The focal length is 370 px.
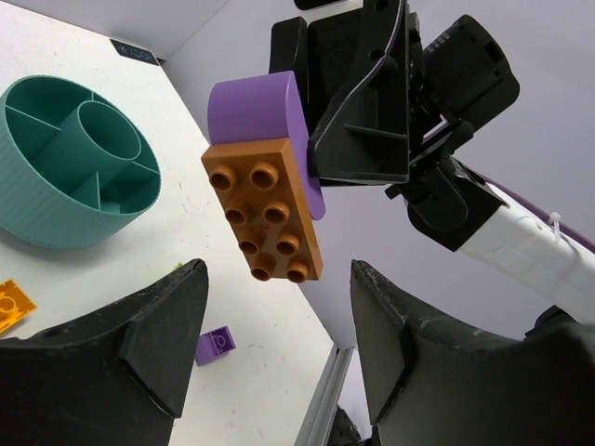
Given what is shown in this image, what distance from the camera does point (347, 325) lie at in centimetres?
79.6

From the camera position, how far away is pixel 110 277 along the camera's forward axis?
392mm

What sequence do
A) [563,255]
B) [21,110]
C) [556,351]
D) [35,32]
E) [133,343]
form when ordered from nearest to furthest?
[556,351], [133,343], [563,255], [21,110], [35,32]

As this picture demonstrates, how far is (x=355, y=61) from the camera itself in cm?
18.2

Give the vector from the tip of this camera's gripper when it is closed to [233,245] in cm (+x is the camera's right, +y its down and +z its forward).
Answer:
(-9.1, 1.6, 47.4)

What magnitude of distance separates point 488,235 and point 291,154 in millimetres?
243

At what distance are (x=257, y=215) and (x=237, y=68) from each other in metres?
0.691

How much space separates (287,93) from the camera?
12.3cm

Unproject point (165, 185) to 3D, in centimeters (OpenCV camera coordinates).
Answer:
(-18.9, -6.2, 54.9)

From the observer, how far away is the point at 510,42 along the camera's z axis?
58.1cm

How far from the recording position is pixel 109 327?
78 mm

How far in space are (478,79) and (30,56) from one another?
1.672 feet

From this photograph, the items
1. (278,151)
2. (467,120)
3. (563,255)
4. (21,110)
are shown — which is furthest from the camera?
(21,110)

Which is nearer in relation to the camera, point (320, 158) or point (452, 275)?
point (320, 158)

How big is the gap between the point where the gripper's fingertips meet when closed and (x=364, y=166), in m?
0.072

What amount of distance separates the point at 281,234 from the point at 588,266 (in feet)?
1.030

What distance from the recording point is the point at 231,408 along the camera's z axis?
1.451ft

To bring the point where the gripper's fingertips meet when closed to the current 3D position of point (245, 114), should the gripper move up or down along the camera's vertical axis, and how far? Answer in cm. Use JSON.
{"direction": "up", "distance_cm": 5.5}

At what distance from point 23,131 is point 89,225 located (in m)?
0.092

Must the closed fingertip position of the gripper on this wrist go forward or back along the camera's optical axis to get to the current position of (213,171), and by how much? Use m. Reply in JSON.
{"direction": "back", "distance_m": 0.023}

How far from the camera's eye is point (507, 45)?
1.916ft

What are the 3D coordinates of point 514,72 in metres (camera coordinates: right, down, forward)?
(0.365, -0.252, 0.588)

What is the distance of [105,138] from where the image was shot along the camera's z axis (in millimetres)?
359

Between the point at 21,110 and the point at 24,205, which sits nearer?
the point at 24,205

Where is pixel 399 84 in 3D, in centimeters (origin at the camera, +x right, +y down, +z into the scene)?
(5.8, -7.6, 19.4)

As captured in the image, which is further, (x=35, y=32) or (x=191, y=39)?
(x=191, y=39)
